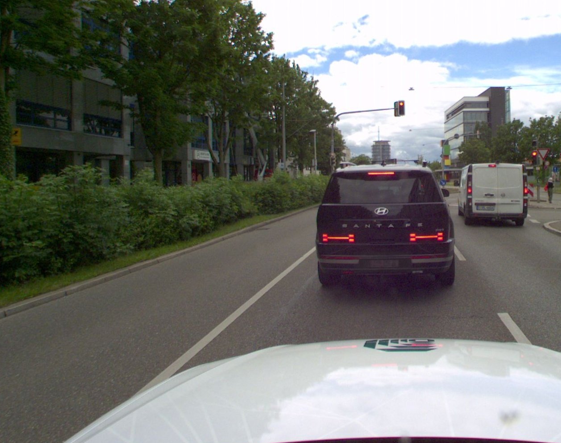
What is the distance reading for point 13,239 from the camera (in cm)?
750

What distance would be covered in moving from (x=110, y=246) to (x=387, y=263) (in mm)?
6032

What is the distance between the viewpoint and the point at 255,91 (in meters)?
28.7

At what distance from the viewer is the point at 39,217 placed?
25.4ft

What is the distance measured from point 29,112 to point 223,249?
14.8 meters

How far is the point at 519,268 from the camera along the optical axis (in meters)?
6.44

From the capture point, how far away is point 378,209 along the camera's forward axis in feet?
16.6

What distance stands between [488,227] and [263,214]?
937 cm

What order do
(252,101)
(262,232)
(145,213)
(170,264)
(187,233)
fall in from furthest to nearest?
(252,101) > (262,232) > (187,233) > (145,213) > (170,264)

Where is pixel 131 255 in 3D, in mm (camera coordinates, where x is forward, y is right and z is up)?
(9791, -2776, -615)

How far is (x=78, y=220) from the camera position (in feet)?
28.8

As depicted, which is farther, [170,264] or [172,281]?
[170,264]

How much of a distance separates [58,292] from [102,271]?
4.44ft

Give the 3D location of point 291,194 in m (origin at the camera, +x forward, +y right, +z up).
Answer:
(20.79, 0.66, 1.28)

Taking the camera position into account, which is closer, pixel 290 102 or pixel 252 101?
pixel 252 101

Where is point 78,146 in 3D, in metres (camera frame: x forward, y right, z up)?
(24.01, -9.32, 3.75)

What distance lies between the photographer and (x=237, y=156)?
45.3 meters

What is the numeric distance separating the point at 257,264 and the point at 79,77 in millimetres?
10855

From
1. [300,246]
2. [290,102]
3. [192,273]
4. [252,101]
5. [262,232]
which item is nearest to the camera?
[192,273]

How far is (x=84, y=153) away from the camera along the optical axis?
26952 mm

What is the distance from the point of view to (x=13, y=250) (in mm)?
7486

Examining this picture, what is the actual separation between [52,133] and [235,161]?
23.7 meters
